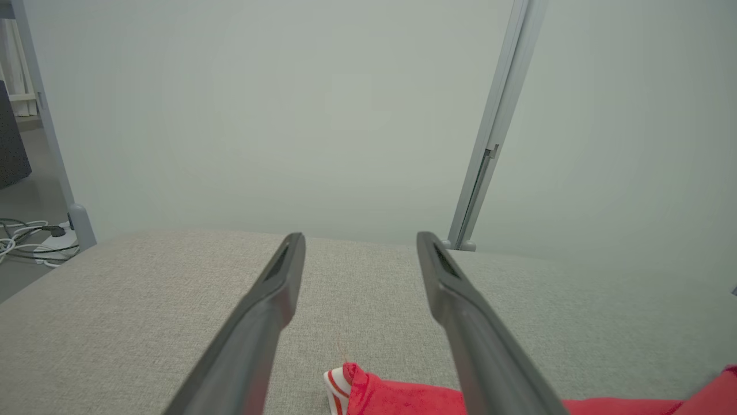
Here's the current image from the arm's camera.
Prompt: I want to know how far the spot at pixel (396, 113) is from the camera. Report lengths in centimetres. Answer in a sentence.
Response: Along the camera's viewing axis, the spot at pixel (396, 113) is 63.8 cm out.

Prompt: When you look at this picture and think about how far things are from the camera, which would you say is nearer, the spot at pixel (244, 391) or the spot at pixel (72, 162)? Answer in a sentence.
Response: Of the spot at pixel (244, 391) and the spot at pixel (72, 162), the lower depth value goes to the spot at pixel (244, 391).

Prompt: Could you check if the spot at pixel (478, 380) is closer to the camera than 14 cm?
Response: Yep

